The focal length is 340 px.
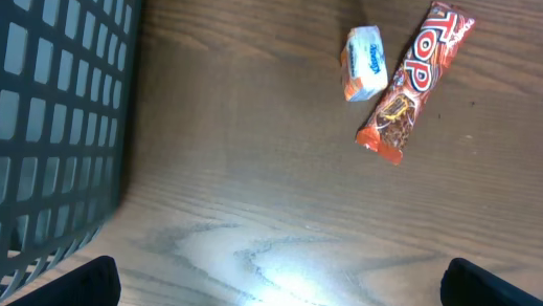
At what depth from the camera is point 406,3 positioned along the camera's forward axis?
0.36 m

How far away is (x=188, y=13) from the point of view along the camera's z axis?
374 millimetres

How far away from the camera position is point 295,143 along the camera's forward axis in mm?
364

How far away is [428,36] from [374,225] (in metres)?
0.20

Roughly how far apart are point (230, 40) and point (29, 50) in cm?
21.2

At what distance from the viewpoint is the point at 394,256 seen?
1.163 ft

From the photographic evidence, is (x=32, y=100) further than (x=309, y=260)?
No

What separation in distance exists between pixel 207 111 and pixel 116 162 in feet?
0.35

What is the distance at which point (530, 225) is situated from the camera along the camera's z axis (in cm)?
34.7

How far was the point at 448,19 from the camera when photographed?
1.110 feet

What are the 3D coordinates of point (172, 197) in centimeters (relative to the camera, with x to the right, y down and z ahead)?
(-10.8, 4.8, 37.0)

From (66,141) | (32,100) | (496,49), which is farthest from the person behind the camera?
(496,49)

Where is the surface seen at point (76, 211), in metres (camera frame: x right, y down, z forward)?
(-0.156, 0.047, 0.274)

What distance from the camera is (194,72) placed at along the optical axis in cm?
37.2

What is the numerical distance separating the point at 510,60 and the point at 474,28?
0.164 ft

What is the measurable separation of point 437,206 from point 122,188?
0.34m

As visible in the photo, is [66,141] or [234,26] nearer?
[66,141]

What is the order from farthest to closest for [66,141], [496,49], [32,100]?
1. [496,49]
2. [66,141]
3. [32,100]

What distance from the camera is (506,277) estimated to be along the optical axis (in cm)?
34.7

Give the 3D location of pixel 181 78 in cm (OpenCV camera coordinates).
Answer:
(-9.8, -8.1, 37.2)

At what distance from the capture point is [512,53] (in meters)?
0.35

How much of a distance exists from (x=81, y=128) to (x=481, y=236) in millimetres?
392

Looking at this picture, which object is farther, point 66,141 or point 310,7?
point 310,7
